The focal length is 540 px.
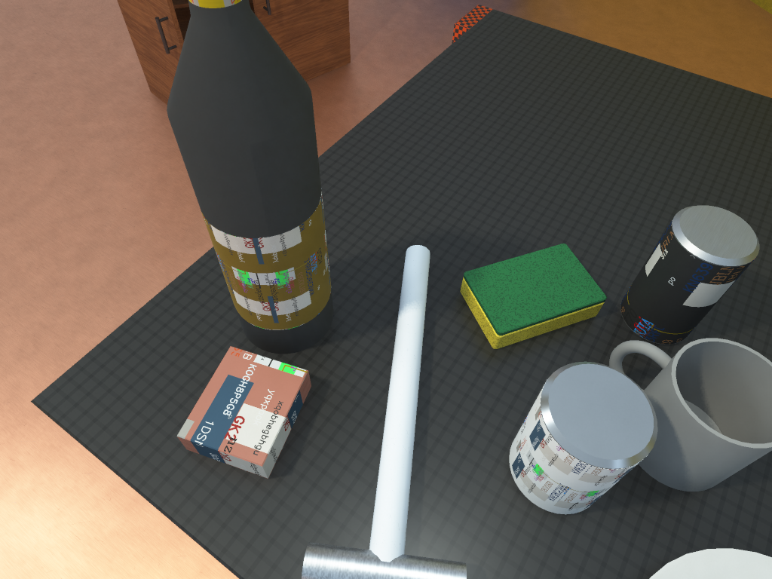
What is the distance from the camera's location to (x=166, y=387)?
467mm

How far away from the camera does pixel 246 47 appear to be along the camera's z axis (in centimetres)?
28.8

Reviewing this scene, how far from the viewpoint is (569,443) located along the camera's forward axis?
331mm

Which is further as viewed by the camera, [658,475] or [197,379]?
[197,379]

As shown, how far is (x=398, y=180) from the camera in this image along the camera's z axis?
63.6 centimetres

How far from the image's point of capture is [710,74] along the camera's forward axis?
6.951ft

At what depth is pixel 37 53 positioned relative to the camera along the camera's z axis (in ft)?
6.92

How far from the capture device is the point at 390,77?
6.760 ft

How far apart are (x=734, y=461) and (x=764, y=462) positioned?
0.10 metres

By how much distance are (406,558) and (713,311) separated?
383mm

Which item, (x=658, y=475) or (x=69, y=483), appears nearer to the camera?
(x=658, y=475)

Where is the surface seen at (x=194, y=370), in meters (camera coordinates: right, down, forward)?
(-0.171, 0.072, 0.478)

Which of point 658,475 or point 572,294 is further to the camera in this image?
point 572,294

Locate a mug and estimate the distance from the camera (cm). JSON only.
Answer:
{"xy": [718, 399], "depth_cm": 44.1}

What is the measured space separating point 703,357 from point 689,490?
0.10 m

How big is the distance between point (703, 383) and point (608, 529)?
14.4 cm

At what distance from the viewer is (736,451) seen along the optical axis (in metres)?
0.36

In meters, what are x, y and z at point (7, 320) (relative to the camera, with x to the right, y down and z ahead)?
(-0.956, 0.077, 1.358)
